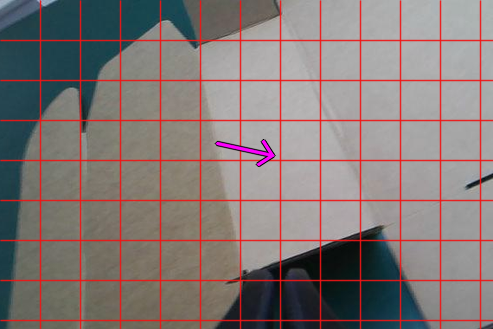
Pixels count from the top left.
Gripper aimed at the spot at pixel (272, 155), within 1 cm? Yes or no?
no
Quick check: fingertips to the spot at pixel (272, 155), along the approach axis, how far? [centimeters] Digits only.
24.0
